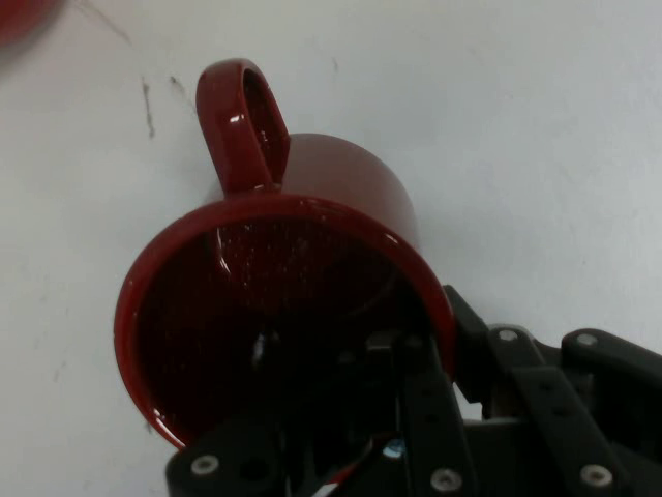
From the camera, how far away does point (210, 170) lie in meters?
0.291

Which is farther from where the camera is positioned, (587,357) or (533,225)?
(533,225)

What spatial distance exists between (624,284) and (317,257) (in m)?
0.125

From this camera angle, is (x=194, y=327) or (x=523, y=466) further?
(x=194, y=327)

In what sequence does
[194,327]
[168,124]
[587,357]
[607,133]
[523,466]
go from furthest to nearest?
[168,124] → [607,133] → [194,327] → [587,357] → [523,466]

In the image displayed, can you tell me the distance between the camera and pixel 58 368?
314 millimetres

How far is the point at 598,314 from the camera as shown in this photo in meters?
0.253

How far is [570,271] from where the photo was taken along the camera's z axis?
25.5 cm

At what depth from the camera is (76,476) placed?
1.033 ft

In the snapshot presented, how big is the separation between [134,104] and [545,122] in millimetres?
186

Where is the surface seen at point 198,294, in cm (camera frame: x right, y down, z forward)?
(-4.5, 1.6, 21.0)

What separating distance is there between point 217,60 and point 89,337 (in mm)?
147

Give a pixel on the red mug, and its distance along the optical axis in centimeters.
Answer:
(278, 300), 22.6 centimeters

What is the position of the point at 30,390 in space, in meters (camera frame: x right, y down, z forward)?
(-0.152, 0.072, 0.319)

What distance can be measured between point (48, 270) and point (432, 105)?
203 millimetres

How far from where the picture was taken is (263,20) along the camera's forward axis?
28.1 cm

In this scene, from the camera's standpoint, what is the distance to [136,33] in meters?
0.297

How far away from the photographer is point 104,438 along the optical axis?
31.0 centimetres
